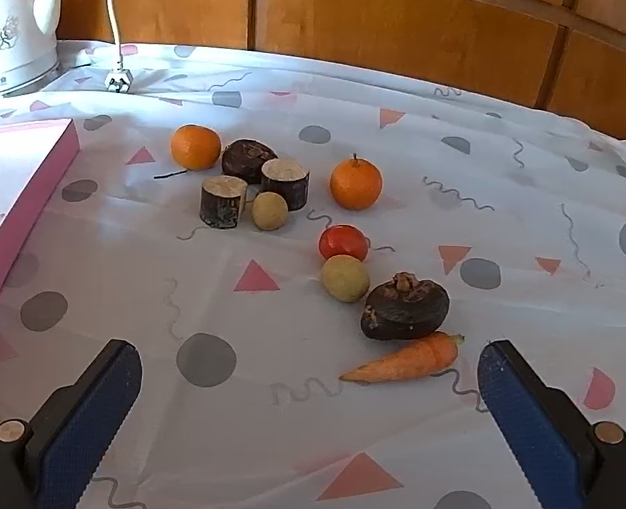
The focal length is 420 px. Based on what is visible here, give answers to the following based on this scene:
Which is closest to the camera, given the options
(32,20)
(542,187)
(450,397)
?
(450,397)

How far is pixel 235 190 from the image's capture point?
0.282 meters

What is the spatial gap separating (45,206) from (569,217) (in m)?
0.422

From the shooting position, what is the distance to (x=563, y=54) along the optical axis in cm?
41.3

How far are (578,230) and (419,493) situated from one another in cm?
26.0

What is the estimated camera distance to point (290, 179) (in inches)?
11.55

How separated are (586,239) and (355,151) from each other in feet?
0.736

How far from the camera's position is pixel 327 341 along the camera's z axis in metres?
0.225

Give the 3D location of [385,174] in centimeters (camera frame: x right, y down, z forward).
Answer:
(6.3, -7.0, 35.9)

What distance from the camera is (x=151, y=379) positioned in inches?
7.53

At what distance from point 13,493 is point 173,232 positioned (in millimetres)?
234

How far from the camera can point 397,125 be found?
1.247ft

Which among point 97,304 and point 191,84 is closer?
point 97,304

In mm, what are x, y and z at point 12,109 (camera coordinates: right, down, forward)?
(-366, -168, 390)

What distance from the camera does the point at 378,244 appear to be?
29.1 centimetres

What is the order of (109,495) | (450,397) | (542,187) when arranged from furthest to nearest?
(542,187) > (450,397) > (109,495)

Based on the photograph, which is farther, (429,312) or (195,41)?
(195,41)

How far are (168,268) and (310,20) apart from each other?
373mm

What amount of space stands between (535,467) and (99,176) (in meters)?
0.340

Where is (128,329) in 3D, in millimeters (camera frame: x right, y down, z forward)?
(-100, 42, 210)

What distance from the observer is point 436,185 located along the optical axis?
0.355 meters

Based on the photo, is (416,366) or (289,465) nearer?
(289,465)

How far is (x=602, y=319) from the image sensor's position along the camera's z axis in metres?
0.249
